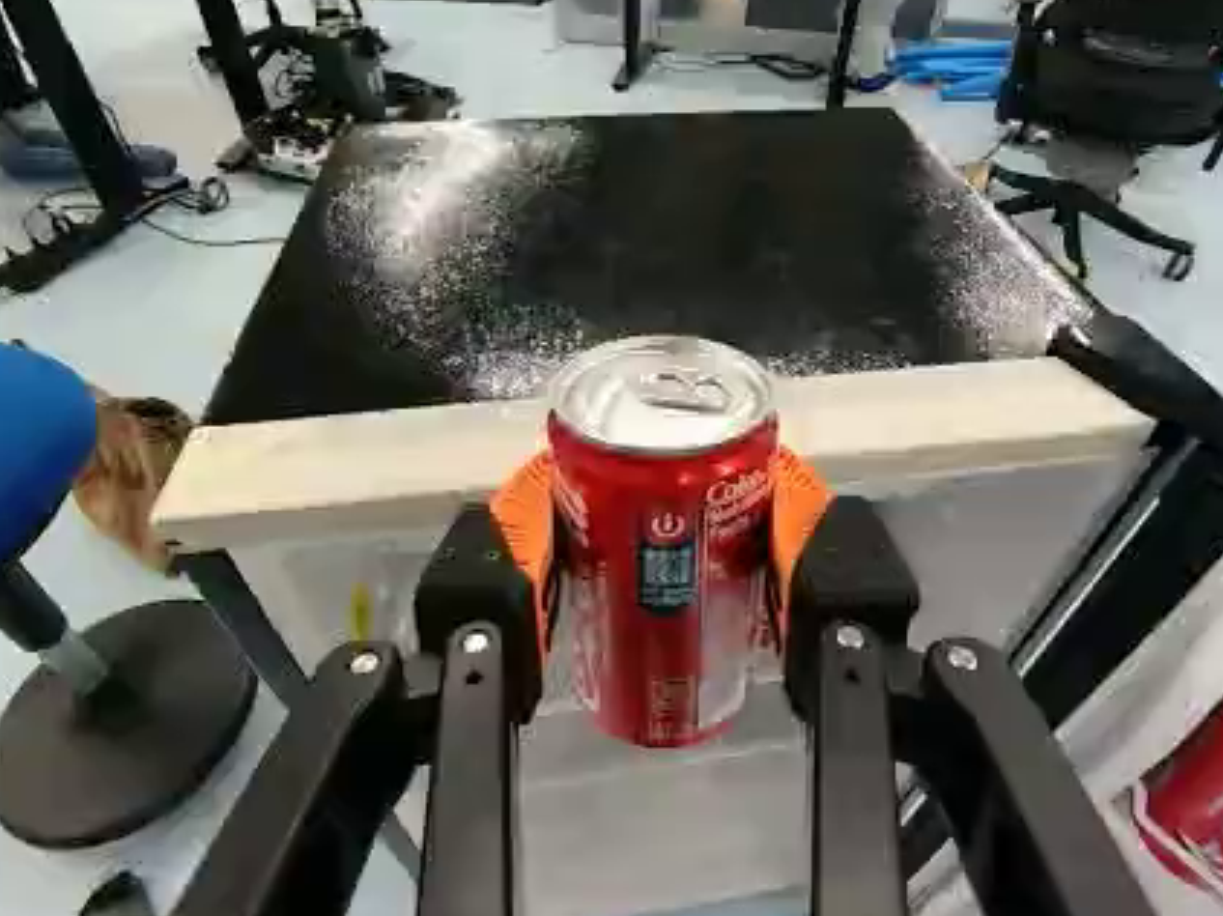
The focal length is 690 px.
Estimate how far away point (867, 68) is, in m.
2.888
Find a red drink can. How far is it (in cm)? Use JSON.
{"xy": [665, 421], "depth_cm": 16.5}
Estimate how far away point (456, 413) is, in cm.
30.6
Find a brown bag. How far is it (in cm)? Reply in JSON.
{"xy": [143, 430], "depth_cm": 95.8}
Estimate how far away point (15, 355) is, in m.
0.633
